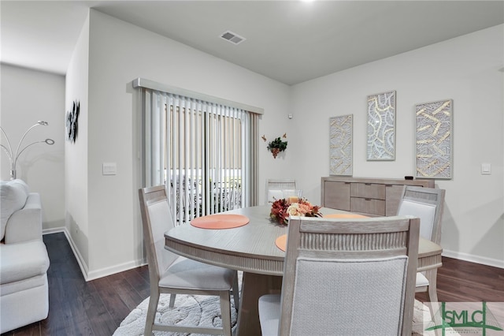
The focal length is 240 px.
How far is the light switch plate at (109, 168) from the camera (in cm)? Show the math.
Edge pixels: (101, 168), (116, 168)
True span ≈ 15.4 cm
Span in the image = 116 - 101 = 15 px
Distance = focal length × true span / span in the image = 240 × 15.4 / 15 = 246.4 cm
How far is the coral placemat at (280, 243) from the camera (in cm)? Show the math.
Edge pixels: (284, 234), (283, 251)
True span ≈ 8.4 cm
Span in the image = √((284 - 283)² + (251 - 234)²) = 17 px
Distance = focal length × true span / span in the image = 240 × 8.4 / 17 = 118.6 cm
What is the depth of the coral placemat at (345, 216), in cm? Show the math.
Edge pixels: (323, 216), (368, 216)
True span ≈ 33.2 cm
Span in the image = 368 - 323 = 45 px
Distance = focal length × true span / span in the image = 240 × 33.2 / 45 = 177.1 cm
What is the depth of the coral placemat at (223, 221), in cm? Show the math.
Edge pixels: (190, 221), (249, 221)
True span ≈ 39.6 cm
Span in the image = 249 - 190 = 59 px
Distance = focal length × true span / span in the image = 240 × 39.6 / 59 = 161.1 cm
